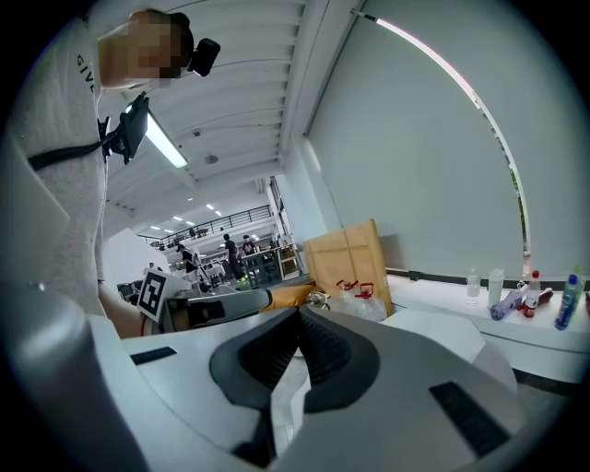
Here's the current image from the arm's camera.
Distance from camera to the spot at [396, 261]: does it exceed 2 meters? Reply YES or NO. NO
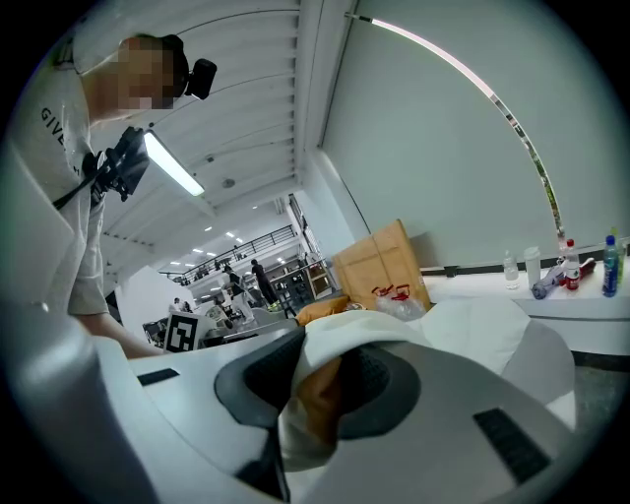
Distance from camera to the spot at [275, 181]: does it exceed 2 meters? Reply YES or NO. YES
